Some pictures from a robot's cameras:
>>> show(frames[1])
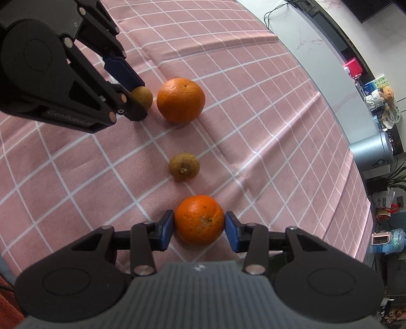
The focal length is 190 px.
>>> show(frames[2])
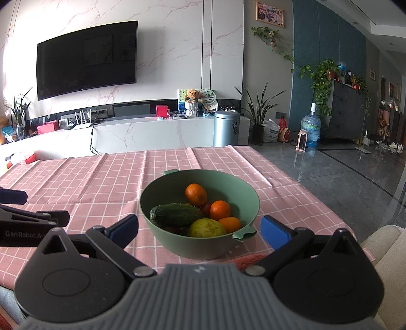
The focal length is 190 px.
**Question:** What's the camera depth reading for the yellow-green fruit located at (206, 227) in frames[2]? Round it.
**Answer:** The depth is 10 inches.

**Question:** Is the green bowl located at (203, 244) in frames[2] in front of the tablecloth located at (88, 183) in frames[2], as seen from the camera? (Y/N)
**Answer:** Y

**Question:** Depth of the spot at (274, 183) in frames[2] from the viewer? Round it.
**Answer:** The camera is 20 inches from the spot at (274, 183) in frames[2].

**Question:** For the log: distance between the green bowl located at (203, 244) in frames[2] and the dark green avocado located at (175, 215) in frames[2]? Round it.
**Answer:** Looks like 2 inches.

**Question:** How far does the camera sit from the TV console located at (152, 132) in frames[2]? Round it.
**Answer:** It's 72 inches away.

